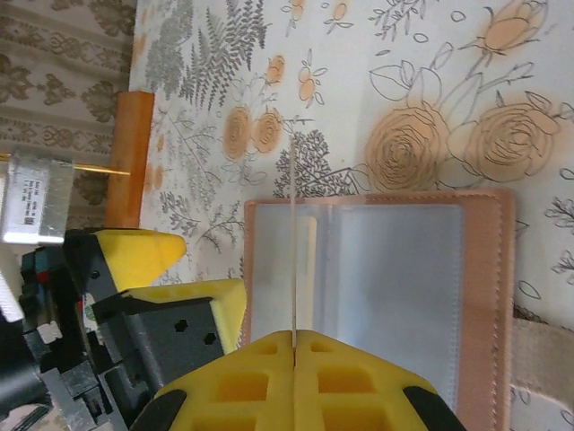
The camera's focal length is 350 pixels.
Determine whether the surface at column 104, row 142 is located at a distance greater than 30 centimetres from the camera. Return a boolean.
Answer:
true
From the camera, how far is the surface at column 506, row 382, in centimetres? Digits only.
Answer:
11.3
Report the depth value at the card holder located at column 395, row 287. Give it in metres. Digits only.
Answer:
0.147
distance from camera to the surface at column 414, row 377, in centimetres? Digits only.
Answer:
6.6
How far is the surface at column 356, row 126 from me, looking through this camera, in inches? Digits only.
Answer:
6.7
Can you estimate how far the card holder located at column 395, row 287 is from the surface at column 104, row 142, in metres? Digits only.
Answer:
0.599
